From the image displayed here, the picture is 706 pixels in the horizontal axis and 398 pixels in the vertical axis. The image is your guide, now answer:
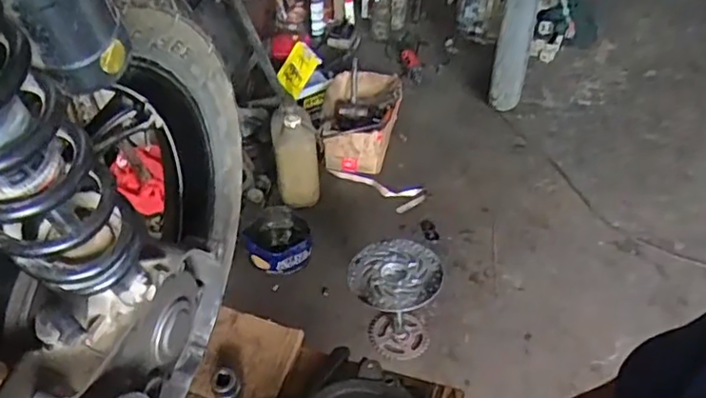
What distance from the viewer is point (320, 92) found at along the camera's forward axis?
7.131 feet

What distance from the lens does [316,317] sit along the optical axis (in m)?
1.76

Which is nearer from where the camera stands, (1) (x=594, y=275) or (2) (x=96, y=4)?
(2) (x=96, y=4)

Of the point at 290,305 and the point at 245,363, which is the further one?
the point at 290,305

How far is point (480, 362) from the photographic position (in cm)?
152.8

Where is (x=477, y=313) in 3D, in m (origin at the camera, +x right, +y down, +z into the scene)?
(0.323, 0.303, 1.635)

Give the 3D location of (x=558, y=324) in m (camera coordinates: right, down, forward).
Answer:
(0.521, 0.323, 1.616)

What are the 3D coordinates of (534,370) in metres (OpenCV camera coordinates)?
(0.434, 0.417, 1.511)

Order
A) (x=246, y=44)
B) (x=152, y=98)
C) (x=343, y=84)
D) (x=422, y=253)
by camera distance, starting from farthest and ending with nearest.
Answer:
(x=343, y=84) > (x=246, y=44) > (x=422, y=253) > (x=152, y=98)

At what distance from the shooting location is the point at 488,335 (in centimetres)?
157.9

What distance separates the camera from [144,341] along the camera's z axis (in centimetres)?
39.9

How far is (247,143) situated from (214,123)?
140.9 cm

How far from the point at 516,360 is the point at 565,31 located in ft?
5.17

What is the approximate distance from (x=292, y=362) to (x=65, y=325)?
1.386 feet

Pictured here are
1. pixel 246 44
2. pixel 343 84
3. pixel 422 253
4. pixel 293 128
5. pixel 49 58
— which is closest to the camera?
pixel 49 58

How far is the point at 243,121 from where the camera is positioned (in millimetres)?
1965

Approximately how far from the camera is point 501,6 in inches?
91.29

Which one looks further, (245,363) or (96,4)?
(245,363)

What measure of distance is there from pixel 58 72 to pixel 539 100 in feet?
7.74

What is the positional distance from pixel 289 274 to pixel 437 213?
0.50 m

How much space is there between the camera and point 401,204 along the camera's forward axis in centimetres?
194.2

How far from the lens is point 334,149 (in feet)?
6.47

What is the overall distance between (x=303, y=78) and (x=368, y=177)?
46.6cm
